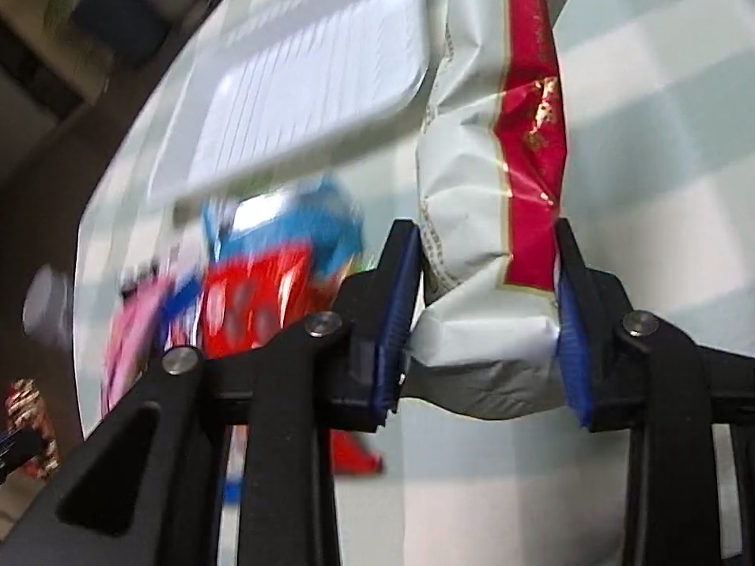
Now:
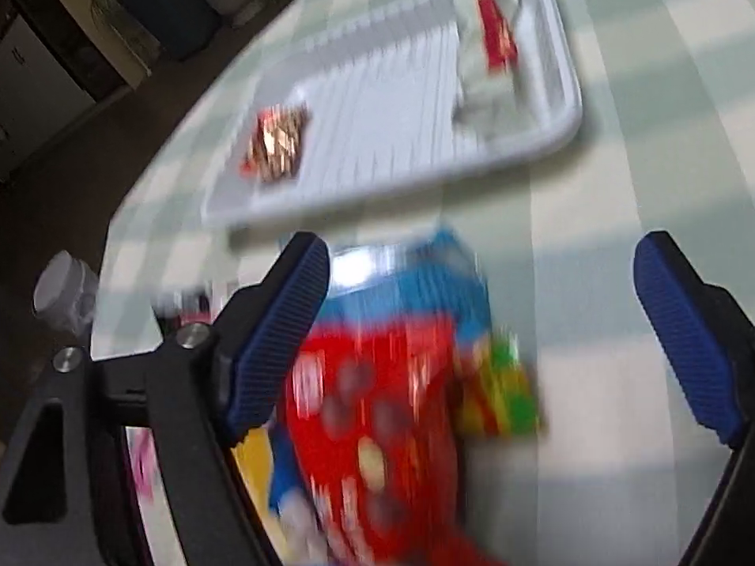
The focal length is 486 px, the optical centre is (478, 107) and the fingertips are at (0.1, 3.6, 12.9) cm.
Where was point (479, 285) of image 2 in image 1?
[352, 220]
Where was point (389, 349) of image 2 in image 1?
[267, 270]
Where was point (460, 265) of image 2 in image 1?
[335, 204]
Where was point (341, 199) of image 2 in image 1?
[251, 164]
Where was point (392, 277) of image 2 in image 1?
[278, 217]
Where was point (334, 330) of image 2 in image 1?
[234, 262]
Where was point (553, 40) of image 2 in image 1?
[413, 13]
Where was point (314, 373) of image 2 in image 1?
[219, 297]
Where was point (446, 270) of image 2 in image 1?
[323, 209]
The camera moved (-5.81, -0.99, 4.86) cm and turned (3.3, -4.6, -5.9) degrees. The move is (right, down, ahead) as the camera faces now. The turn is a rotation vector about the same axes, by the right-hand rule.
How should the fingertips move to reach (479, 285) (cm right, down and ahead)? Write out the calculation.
In image 1: (352, 220)
Lens distortion: too large to triangulate
Estimated depth ≈ 21.7 cm
Right of the camera ≈ 0.1 cm
Down from the camera ≈ 8.3 cm
From the fingertips = (right, down, depth) - fingertips = (0.1, 8.3, 21.7) - (0.1, 3.6, 12.9) = (0.0, 4.7, 8.8) cm
Between the fingers? no
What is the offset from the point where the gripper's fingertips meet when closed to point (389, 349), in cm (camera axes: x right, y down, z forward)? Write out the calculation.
In image 1: (267, 270)
Lens distortion: too large to triangulate
Estimated depth ≈ 15.6 cm
Right of the camera ≈ -3.2 cm
Down from the camera ≈ 8.6 cm
From the fingertips = (right, down, depth) - fingertips = (-3.2, 8.6, 15.6) - (0.1, 3.6, 12.9) = (-3.3, 5.0, 2.7) cm
Between the fingers? no
